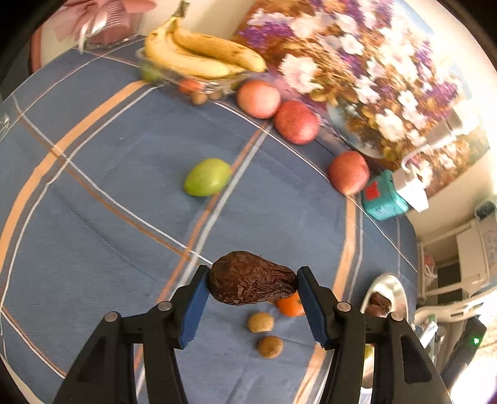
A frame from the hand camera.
Question: Relative to the camera, what is the 3D location of the wrinkled dark brown date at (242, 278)? Give three values in inches along the axes x forward, y right, z up.
Answer: (3.7, -0.2, -1.2)

